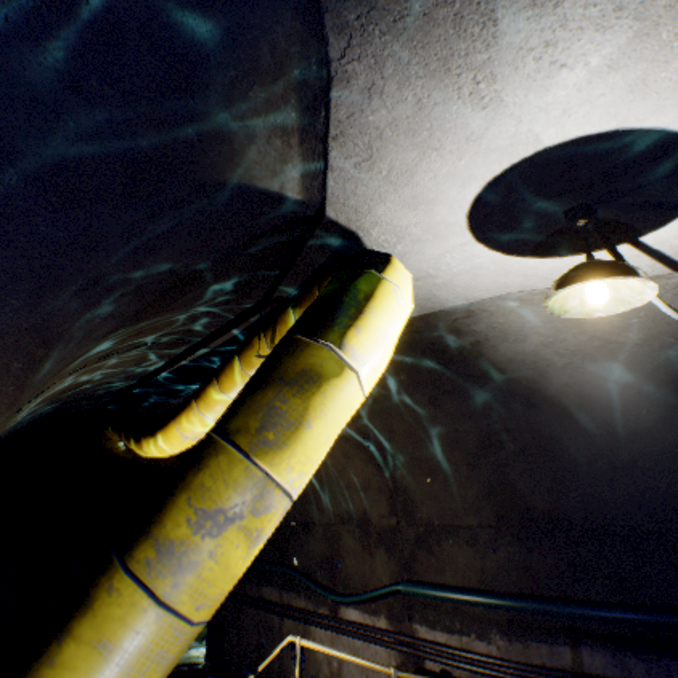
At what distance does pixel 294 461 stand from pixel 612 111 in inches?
72.9

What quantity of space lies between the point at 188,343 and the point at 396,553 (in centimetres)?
330

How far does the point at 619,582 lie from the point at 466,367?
6.82 ft

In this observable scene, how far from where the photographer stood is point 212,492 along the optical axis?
1720 millimetres

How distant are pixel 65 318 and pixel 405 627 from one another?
4920 millimetres

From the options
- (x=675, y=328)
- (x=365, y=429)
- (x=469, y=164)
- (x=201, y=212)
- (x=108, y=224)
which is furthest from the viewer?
(x=365, y=429)

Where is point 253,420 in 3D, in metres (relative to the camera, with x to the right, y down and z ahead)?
(-0.31, 0.28, 1.82)

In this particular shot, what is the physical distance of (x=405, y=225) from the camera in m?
2.87

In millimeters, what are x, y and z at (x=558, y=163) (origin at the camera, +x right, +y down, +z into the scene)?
(993, -809, 2387)

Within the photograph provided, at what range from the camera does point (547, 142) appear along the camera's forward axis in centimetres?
225

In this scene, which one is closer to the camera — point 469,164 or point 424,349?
point 469,164

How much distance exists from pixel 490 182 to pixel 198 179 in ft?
4.59

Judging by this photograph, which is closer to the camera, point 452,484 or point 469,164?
point 469,164

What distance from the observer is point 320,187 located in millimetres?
2705

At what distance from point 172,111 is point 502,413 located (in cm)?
387

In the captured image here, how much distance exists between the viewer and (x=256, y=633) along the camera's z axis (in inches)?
313

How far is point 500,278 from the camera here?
11.5 ft

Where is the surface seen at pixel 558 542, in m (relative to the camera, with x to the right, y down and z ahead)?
(1.89, 1.75, 4.73)

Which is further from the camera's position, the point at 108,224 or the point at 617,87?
the point at 108,224

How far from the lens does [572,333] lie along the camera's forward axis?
13.5 feet

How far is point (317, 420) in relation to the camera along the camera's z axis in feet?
6.17

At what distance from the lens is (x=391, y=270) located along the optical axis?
246cm

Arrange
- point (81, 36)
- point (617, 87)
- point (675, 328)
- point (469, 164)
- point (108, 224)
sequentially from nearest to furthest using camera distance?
point (81, 36) < point (617, 87) < point (108, 224) < point (469, 164) < point (675, 328)
